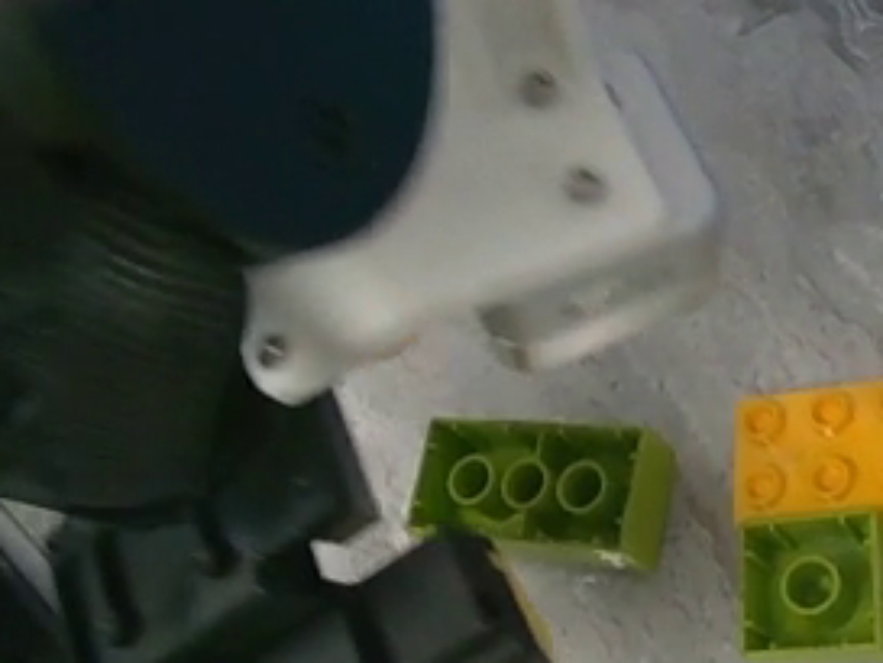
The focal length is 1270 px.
**Splitting the image down the middle and listing items per half, on which half's list, left or right, does the orange brick located at [839, 447] not appear?
1. left
2. right**
1.

**If a robot mixed up left and right and fetched what it thought was the left one of the lime three-stud brick located at [557, 489] and the orange brick located at [839, 447] in this image, which would it bring, the lime three-stud brick located at [557, 489] or the orange brick located at [839, 447]?
1. the orange brick
2. the lime three-stud brick**
1.

